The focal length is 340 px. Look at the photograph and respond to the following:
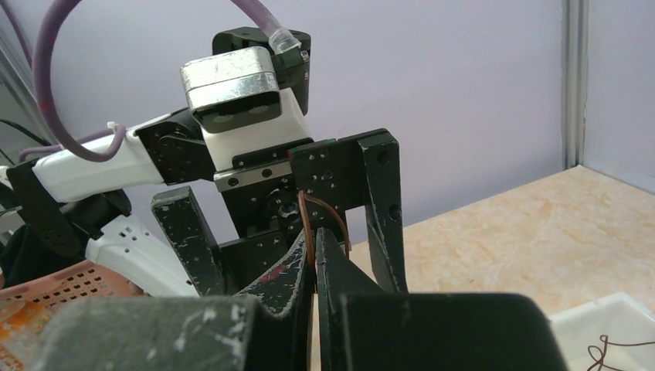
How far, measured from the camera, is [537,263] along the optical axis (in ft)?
1.819

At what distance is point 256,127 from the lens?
0.181 metres

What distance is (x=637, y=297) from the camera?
0.454m

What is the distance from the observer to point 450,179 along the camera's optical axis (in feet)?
2.560

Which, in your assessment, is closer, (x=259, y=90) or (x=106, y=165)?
(x=259, y=90)

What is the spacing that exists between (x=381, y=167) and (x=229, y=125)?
0.277ft

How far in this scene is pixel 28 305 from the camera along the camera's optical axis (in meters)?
0.627

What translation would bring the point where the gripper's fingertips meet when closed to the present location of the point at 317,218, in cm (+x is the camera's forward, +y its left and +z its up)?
(6.2, 0.3, 0.1)

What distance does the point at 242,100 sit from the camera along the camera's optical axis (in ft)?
0.505

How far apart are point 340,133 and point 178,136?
45.9 centimetres

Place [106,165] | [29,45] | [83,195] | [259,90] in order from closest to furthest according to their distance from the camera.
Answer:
1. [259,90]
2. [106,165]
3. [83,195]
4. [29,45]

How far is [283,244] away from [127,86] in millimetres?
554

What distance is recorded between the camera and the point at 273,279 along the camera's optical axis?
88 millimetres

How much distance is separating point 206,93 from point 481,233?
2.092 ft

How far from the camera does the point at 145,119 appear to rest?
24.36 inches

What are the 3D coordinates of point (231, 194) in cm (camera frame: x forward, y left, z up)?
(19.9, 5.8, -0.4)

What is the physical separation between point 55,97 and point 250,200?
0.604 metres

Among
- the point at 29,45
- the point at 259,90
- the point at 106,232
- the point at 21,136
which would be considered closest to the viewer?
the point at 259,90

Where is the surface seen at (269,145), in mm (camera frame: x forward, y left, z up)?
(191, 33, 24)

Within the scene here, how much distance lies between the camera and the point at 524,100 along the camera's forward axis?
73.1 cm

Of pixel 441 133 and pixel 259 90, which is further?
pixel 441 133

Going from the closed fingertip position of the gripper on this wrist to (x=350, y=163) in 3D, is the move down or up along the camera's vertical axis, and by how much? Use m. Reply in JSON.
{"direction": "up", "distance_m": 0.035}

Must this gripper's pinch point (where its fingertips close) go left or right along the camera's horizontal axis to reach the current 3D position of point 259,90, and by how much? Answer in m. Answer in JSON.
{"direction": "left", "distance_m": 0.027}

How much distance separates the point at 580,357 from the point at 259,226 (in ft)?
1.428

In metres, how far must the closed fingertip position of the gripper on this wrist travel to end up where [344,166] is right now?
0.059

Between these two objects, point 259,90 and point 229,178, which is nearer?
point 259,90

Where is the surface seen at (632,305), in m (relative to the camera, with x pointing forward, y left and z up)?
(0.367, -0.339, -0.131)
